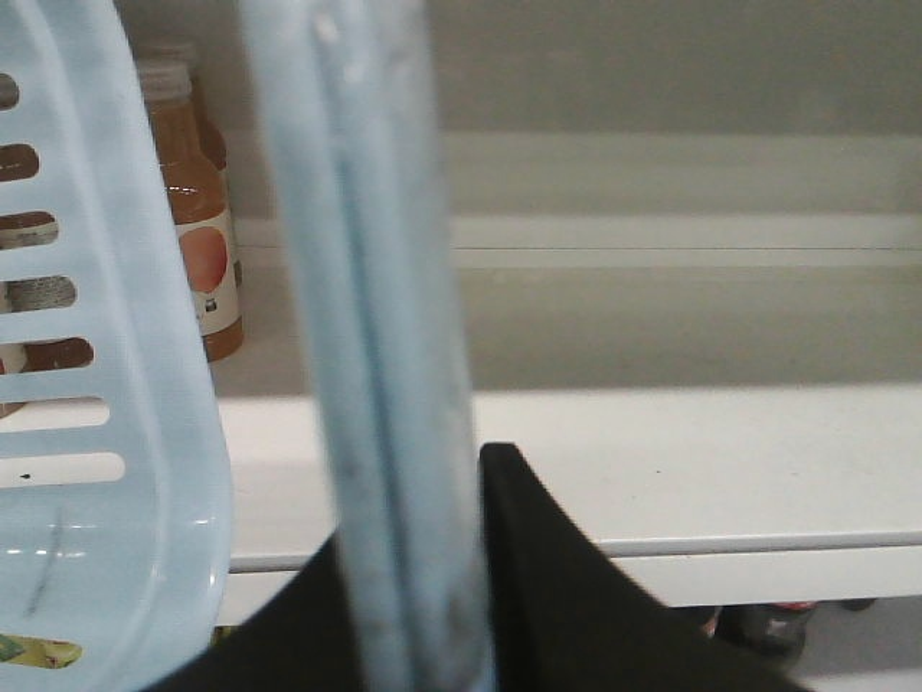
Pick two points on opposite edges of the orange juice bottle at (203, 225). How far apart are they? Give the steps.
Physical span ≈ 20.2 cm
Edge pixels: (162, 59), (234, 350)
Apparent span = √((234 − 162)² + (350 − 59)²) = 300 px
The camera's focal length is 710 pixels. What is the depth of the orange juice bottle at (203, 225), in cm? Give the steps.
Depth = focal length × physical span ÷ apparent span = 710 × 20.2 ÷ 300 = 47.8 cm
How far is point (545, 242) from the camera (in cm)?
65.0
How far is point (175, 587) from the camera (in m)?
0.20
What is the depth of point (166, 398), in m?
0.19
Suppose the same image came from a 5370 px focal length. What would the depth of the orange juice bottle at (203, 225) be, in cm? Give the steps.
Depth = focal length × physical span ÷ apparent span = 5370 × 20.2 ÷ 300 = 361.6 cm
